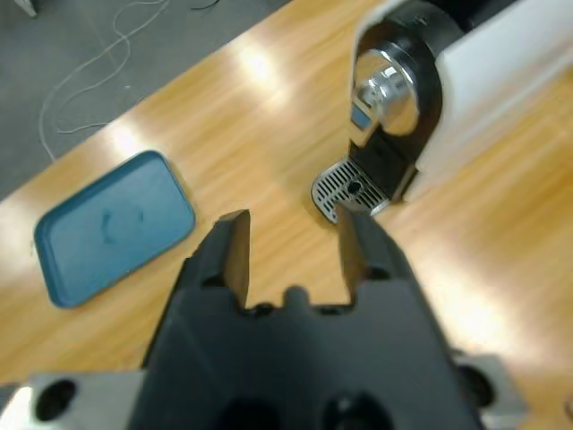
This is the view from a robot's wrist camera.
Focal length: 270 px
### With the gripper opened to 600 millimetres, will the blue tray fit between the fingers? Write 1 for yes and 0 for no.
1

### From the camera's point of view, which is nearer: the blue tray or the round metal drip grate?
round metal drip grate

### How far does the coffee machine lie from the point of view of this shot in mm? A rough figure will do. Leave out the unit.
176

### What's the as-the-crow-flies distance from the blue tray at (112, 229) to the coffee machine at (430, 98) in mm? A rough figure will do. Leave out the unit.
434

